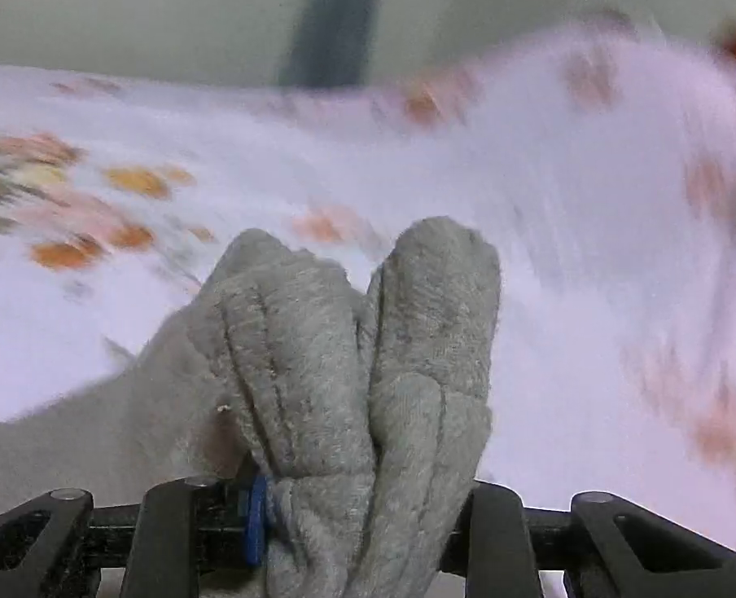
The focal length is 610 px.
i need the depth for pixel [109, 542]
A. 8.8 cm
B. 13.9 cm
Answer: A
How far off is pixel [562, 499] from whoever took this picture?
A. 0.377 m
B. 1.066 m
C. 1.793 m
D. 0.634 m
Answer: A
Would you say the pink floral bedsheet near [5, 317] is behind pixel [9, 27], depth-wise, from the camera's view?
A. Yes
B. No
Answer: B
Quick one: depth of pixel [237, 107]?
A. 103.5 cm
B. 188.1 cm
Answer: A
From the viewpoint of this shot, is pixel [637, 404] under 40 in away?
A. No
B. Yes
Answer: B
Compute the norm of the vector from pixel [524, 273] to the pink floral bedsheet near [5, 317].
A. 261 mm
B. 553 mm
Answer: B
